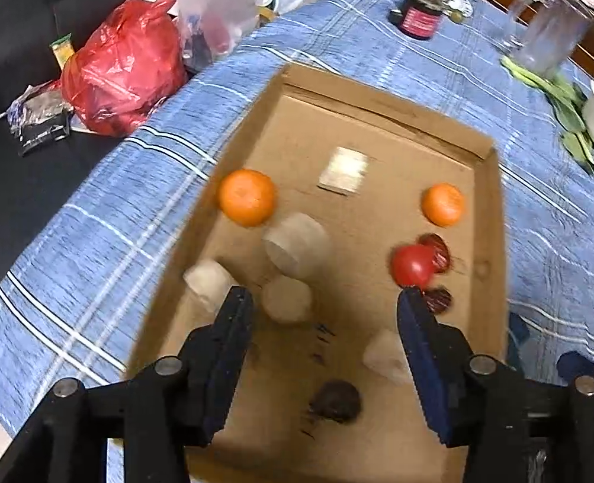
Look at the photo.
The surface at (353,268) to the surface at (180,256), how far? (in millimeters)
114 millimeters

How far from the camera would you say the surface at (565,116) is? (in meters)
0.391 meters, roughly.

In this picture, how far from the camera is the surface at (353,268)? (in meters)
About 0.244 meters.

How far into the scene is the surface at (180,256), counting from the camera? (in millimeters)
Its depth is about 198 millimeters.

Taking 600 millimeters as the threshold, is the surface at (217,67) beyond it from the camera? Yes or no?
No.

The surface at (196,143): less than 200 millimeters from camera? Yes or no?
No.

